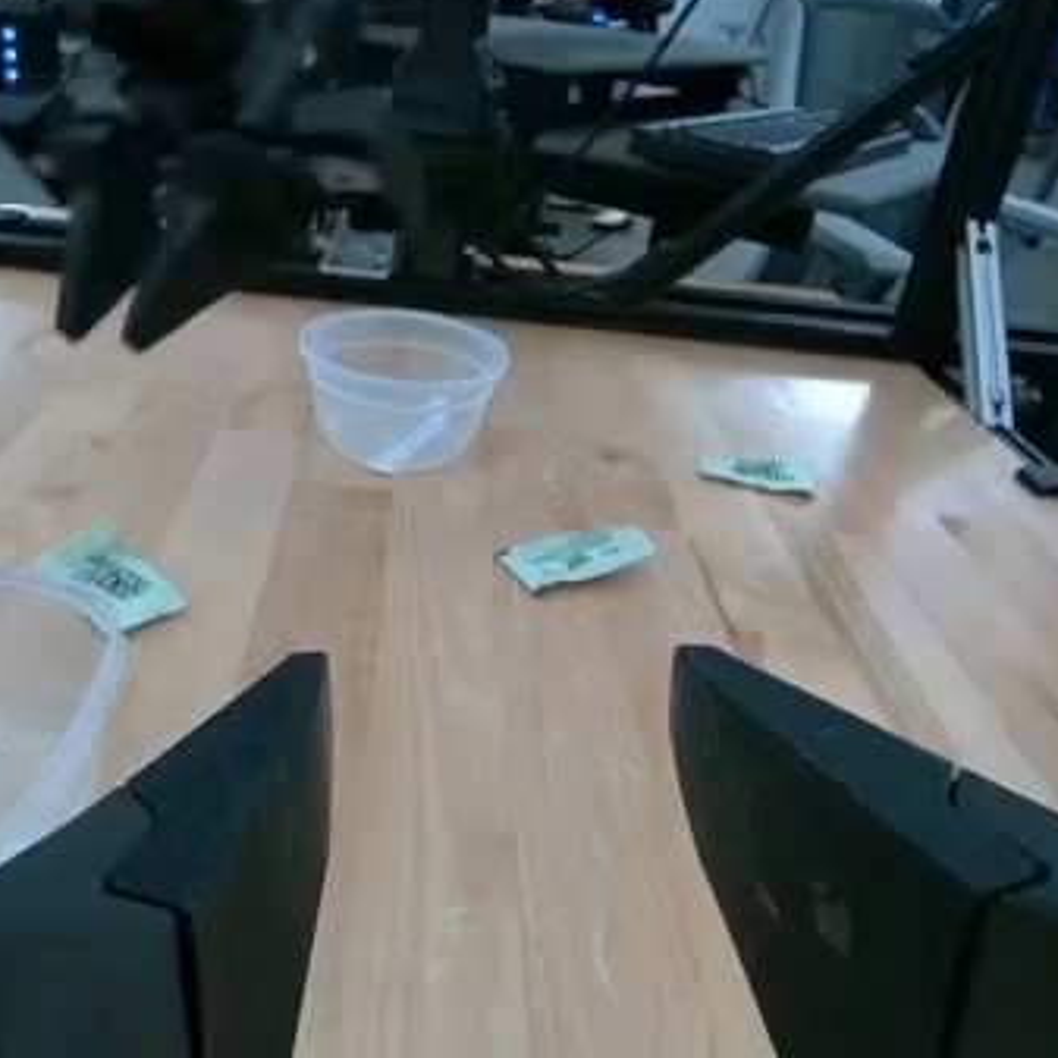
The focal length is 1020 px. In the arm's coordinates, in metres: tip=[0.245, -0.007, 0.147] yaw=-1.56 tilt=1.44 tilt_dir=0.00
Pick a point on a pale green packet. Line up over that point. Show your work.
Pale green packet: at (89, 560)
Where the gripper would land: below the image
Gap right in the image ≈ -0.122 m
Gap up in the image ≈ 0.271 m
Image right, in the arm's axes = (cos(yaw), sin(yaw)) = (cos(-1.56), sin(-1.56)) = (0.011, -1.000)
Image up, in the arm's axes = (-sin(yaw), cos(yaw)) = (1.000, 0.011)
Move = gap right · image right + gap up · image up = -0.122 · (0.011, -1.000) + 0.271 · (1.000, 0.011) = (0.270, 0.125) m
Target = tip + move = (0.245, -0.007) + (0.270, 0.125) = (0.515, 0.118) m
Distance to move = √(0.270² + 0.125²) = 0.298 m
Lined up before moving (within 0.02 m)? 0.298 ≥ 0.02, so no
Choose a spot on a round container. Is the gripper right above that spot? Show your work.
Round container: at (381, 412)
Where the gripper would land: below the image
Gap right in the image ≈ -0.007 m
Gap up in the image ≈ 0.377 m
Image right, in the arm's axes = (cos(yaw), sin(yaw)) = (cos(-1.56), sin(-1.56)) = (0.011, -1.000)
Image up, in the arm's axes = (-sin(yaw), cos(yaw)) = (1.000, 0.011)
Move = gap right · image right + gap up · image up = -0.007 · (0.011, -1.000) + 0.377 · (1.000, 0.011) = (0.377, 0.011) m
Target = tip + move = (0.245, -0.007) + (0.377, 0.011) = (0.622, 0.004) m
Distance to move = √(0.377² + 0.011²) = 0.377 m
Lined up (within 0.02 m)? 0.377 ≥ 0.02, so no
